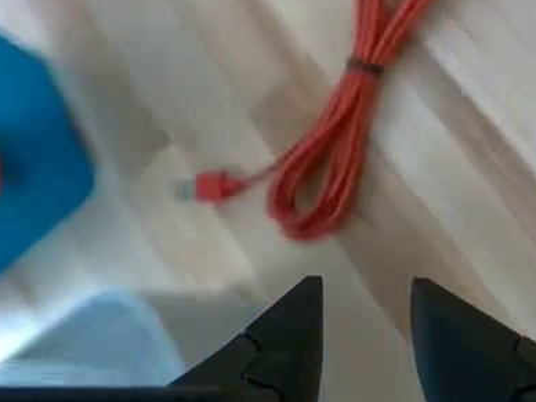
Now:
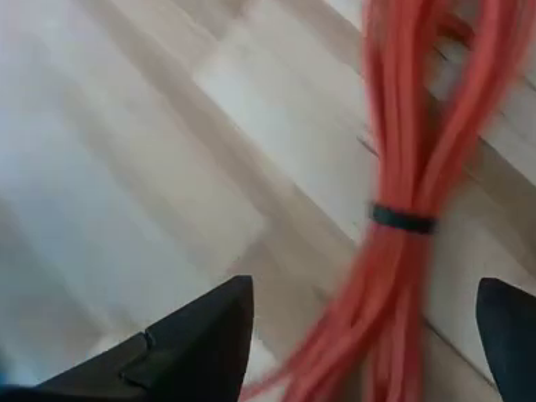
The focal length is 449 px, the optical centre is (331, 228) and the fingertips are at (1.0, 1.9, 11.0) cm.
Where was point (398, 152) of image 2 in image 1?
[367, 26]
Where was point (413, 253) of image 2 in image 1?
[366, 87]
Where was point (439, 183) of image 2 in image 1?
[388, 47]
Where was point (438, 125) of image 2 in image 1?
[390, 15]
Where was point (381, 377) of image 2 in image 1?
[338, 160]
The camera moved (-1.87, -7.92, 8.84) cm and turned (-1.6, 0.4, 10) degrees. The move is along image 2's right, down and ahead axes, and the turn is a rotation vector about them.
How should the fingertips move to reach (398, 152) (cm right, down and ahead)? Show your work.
In image 1: (367, 26)
Lens distortion: small
Corrected for the turn = (367, 26) rotated by (1.6, -0.4, -10) degrees = (327, 8)
Disparity in y = 8 - 152 = -144 px
Pixels from centre = 8 - 228 = -220 px
Depth = (focal length · move down - pixels from centre · move ahead) / disparity = (449 · (-7.92) - (-220) · 8.84) / (-144) = (-3556.08 - (-1944.8)) / (-144) = -1611.28 / (-144) = 11.2 cm
Right of the camera = (x - centre x) · depth / focal length = (398 - 331) · 11.2 / 449 = 1.7 cm
Down from the camera = (y - centre y) · depth / focal length = (152 - 228) · 11.2 / 449 = -1.9 cm
From the fingertips = (right, down, depth) - fingertips = (1.7, -1.9, 11.2) - (1.0, 1.9, 11.0) = (0.7, -3.8, 0.2) cm
Between the fingers? no
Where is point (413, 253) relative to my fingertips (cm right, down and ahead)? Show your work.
In image 1: (366, 87)
Lens distortion: small
Corrected for the turn = (366, 87) rotated by (1.6, -0.4, -10) degrees = (337, 69)
Disparity in y = 69 - 253 = -184 px
Pixels from centre = 69 - 228 = -159 px
Depth = (focal length · move down - pixels from centre · move ahead) / disparity = (449 · (-7.92) - (-159) · 8.84) / (-184) = (-3556.08 - (-1405.56)) / (-184) = -2150.52 / (-184) = 11.7 cm
Right of the camera = (x - centre x) · depth / focal length = (413 - 331) · 11.7 / 449 = 2.1 cm
Down from the camera = (y - centre y) · depth / focal length = (253 - 228) · 11.7 / 449 = 0.7 cm
From the fingertips = (right, down, depth) - fingertips = (2.1, 0.7, 11.7) - (1.0, 1.9, 11.0) = (1.1, -1.2, 0.7) cm
Between the fingers? maybe
